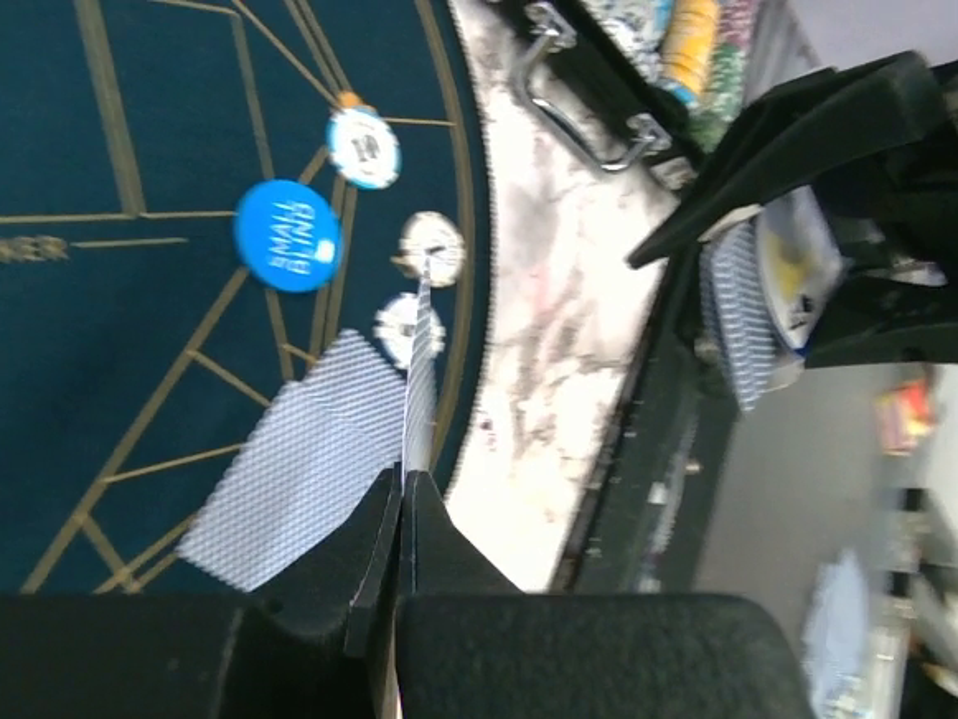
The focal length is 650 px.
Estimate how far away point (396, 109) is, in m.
0.336
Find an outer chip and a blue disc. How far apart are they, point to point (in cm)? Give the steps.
Outer chip: at (361, 140), depth ≈ 32.0 cm
Blue disc: at (286, 230), depth ≈ 28.9 cm
Gap in the image plane ≈ 6.1 cm
Depth gap = 32.0 - 28.9 = 3.1 cm
Distance = √(gap in the image plane² + depth gap²) = √(6.1² + 3.1²) = 6.8 cm
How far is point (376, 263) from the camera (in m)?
0.324
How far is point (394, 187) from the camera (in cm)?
33.3
